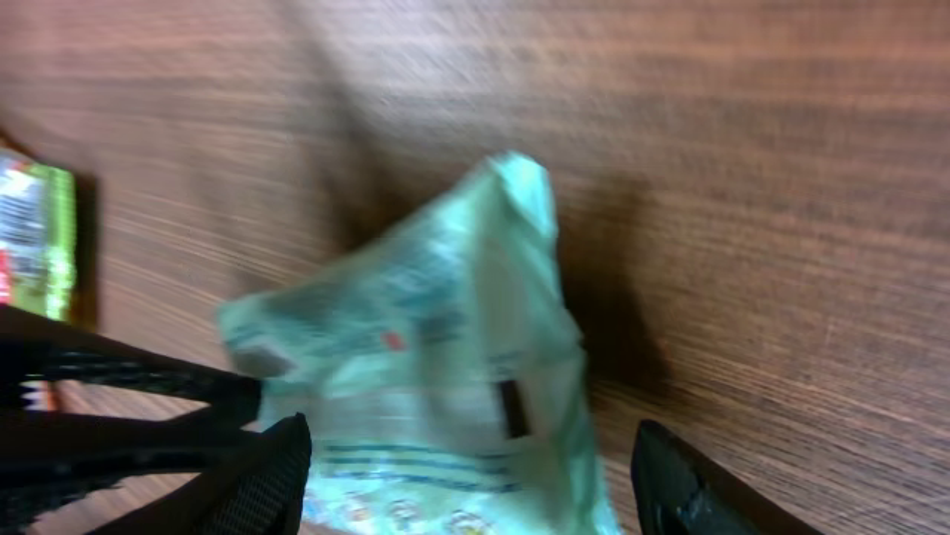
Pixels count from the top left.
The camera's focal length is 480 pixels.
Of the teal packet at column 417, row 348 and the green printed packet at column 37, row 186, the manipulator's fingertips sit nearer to the teal packet.
